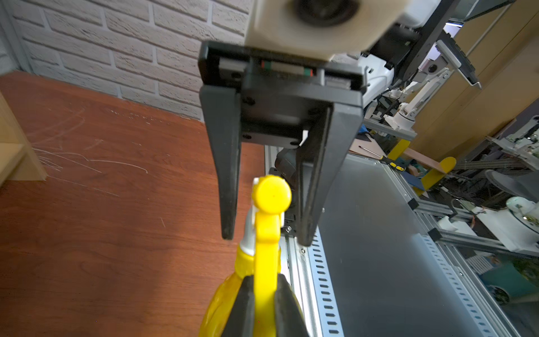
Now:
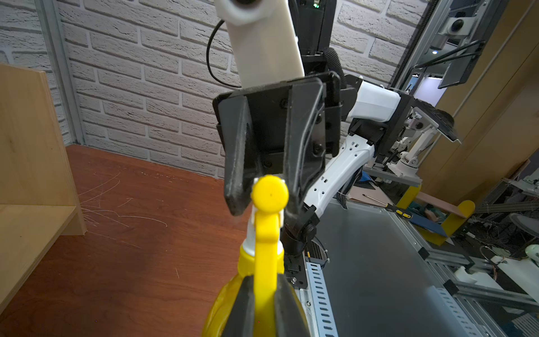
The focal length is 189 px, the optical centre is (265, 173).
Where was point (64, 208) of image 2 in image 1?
[6, 146]
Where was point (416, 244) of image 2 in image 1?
[406, 195]
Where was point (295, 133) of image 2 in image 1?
moved
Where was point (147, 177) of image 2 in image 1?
[119, 116]
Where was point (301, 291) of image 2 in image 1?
[296, 239]
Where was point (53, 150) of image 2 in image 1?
out of view
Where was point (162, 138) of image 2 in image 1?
[133, 69]
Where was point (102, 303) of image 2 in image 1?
[77, 254]
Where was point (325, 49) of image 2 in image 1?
moved
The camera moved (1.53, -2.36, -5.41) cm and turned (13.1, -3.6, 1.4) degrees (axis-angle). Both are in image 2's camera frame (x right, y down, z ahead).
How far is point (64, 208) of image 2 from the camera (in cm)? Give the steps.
Same point in image 1: (6, 146)
Lens distortion: small
With the camera's turn undone = (6, 146) rotated by (-13.1, 3.6, -1.4) degrees = (38, 196)
Shift in x = 38 - 64 = -26 px
Pixels from centre = 38 - 265 = -227 px
Depth = (focal length * move right - pixels from centre * move ahead) / shift = (189 * 1.53 - (-227) * (-5.41)) / (-26) = (289.17 - 1228.07) / (-26) = -938.9 / (-26) = 36.1 cm
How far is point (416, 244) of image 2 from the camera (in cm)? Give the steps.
Same point in image 1: (406, 195)
Lens distortion: small
With the camera's turn undone = (406, 195) rotated by (-13.1, 3.6, -1.4) degrees = (435, 239)
Shift in x = 435 - 416 = 19 px
Pixels from centre = 435 - 265 = 170 px
Depth = (focal length * move right - pixels from centre * move ahead) / shift = (189 * 1.53 - 170 * (-5.41)) / 19 = (289.17 - (-919.7)) / 19 = 1208.87 / 19 = 63.6 cm
